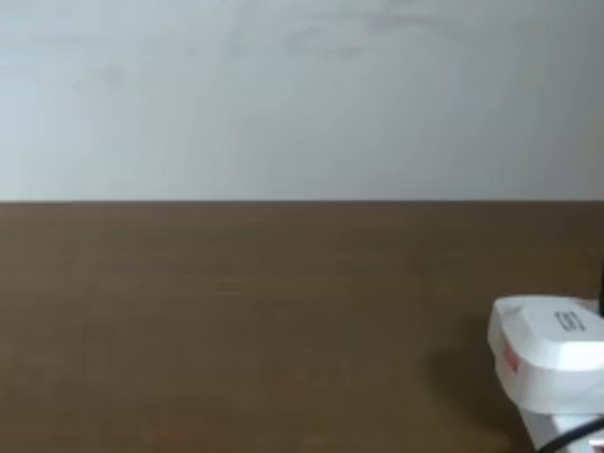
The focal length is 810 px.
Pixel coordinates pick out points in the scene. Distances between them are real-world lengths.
The direct distance between the spot at pixel 548,11 and the spot at pixel 570,290 works out to 19.5 centimeters.
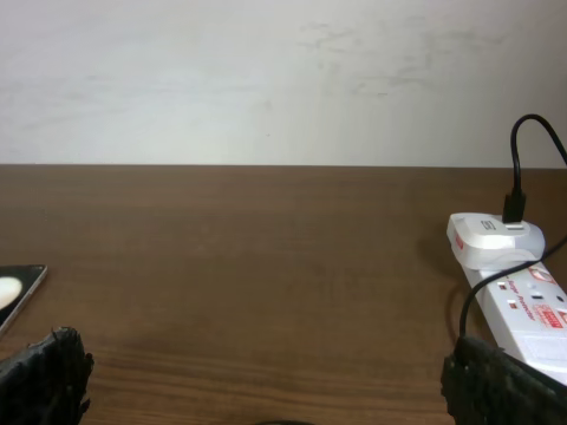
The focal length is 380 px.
The direct distance between the spot at pixel 265,170 and the spot at pixel 31,344 works out to 39.5 centimeters.
